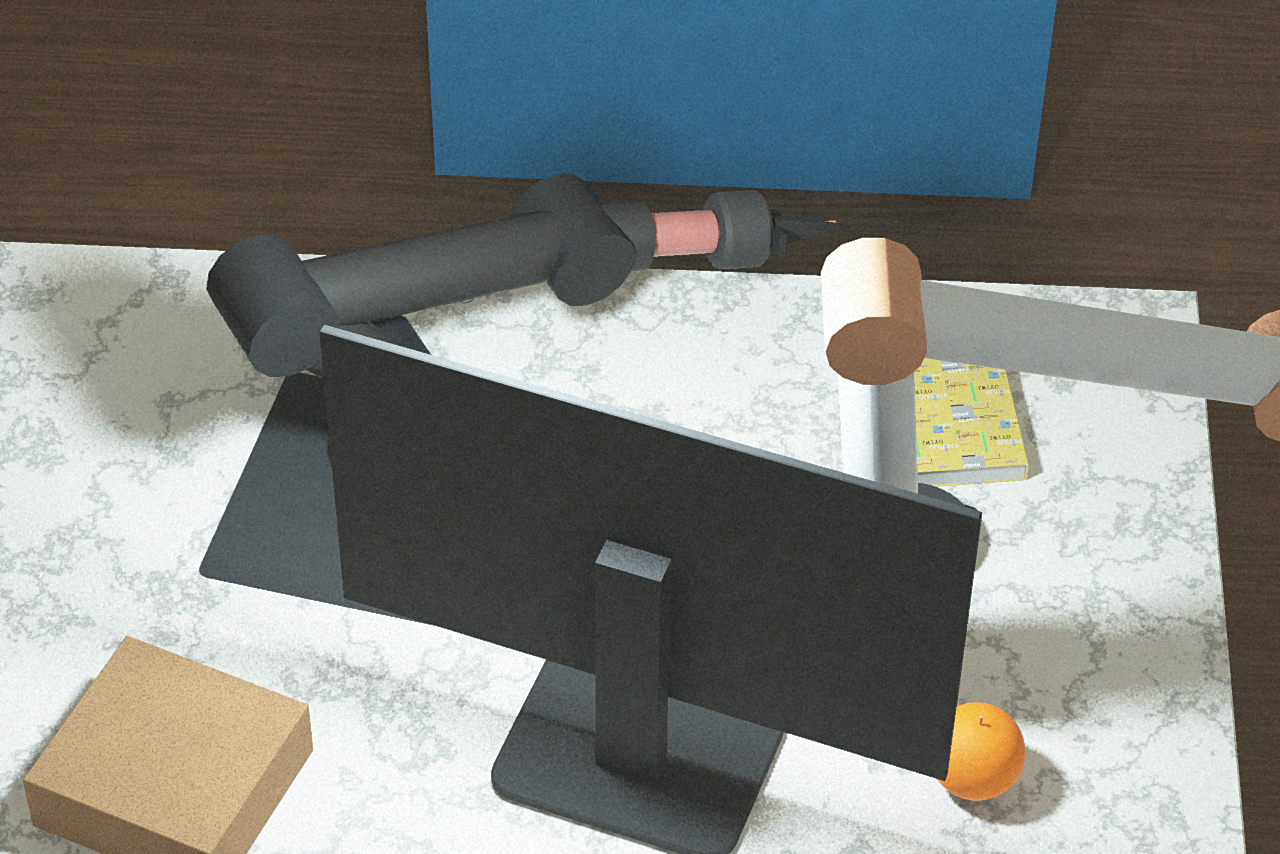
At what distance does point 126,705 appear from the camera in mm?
2775

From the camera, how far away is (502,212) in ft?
13.893

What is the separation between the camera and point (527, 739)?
2.823 m

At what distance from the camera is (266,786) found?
108.16 inches

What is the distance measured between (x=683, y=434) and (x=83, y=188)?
1.939m

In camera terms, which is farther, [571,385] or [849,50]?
[849,50]

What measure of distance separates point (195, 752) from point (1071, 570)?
0.803 m

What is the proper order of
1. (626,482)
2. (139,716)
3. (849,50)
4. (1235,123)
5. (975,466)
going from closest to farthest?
(626,482)
(139,716)
(975,466)
(849,50)
(1235,123)

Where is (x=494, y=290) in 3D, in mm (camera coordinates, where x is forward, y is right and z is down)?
(2962, -131, -123)

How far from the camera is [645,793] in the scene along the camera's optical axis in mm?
2786

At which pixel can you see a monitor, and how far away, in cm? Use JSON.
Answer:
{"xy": [647, 588], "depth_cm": 260.4}

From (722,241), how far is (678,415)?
168 mm

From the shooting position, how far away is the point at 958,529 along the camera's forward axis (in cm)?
246.0

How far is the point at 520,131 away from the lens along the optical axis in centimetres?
421.0

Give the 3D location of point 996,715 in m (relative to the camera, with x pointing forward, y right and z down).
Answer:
(2.768, 0.299, 0.242)

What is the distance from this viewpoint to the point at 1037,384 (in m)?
3.121

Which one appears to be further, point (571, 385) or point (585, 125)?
point (585, 125)

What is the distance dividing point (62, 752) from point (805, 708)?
24.36 inches
